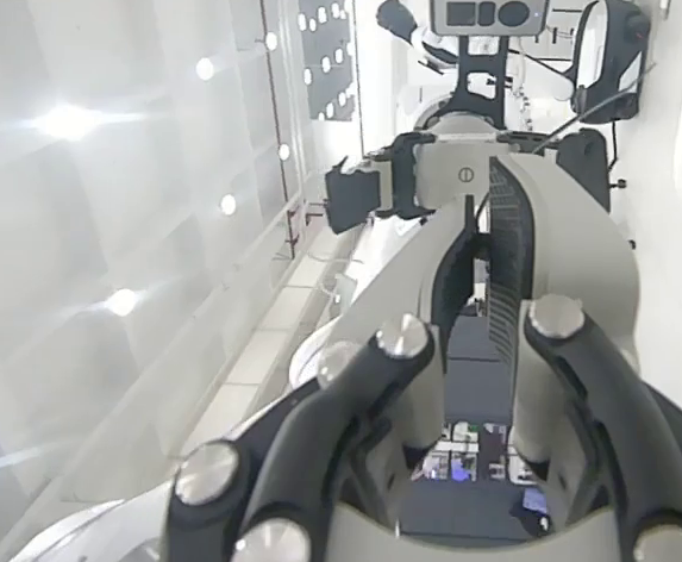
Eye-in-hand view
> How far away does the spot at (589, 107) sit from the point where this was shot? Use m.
2.580 m
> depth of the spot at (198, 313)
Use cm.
620.7 cm
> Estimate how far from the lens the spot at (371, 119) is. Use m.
6.743 m
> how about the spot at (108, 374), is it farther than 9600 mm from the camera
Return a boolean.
false
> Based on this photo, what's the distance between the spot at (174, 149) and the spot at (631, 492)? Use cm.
597.8 cm
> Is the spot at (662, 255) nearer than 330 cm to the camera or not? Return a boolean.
true
